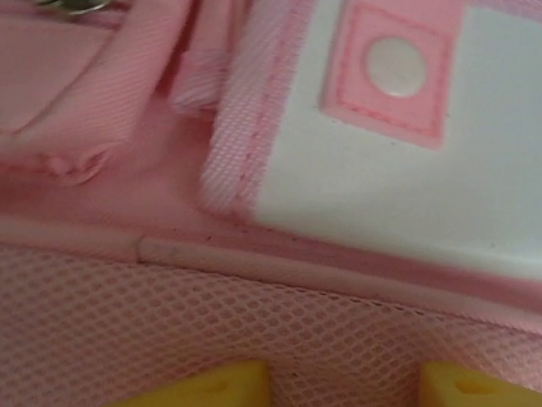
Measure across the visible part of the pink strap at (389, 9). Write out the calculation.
Actual size ≈ 2.5 cm
Edges: (346, 2), (461, 23)
Size in the image = √((461 − 346)² + (23 − 2)²) = 117 px
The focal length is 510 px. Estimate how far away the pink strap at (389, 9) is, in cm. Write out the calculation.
Distance from the camera = focal length × actual size ÷ size in the image = 510 × 2.5 ÷ 117 = 10.9 cm
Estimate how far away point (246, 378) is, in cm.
8.1
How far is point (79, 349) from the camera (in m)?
0.084
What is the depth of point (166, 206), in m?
0.096
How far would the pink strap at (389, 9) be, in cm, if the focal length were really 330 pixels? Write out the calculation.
Distance from the camera = focal length × actual size ÷ size in the image = 330 × 2.5 ÷ 117 = 7.1 cm
